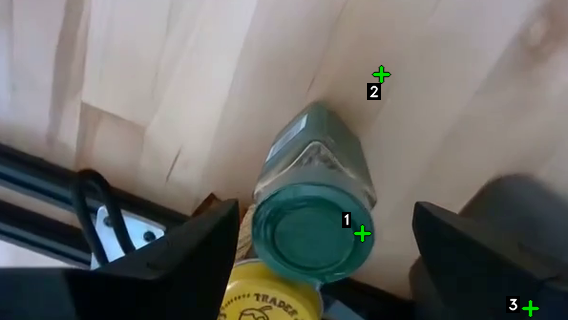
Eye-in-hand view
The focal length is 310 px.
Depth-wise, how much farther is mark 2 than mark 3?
130 mm
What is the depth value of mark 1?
107 mm
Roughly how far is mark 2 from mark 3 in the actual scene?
154 mm
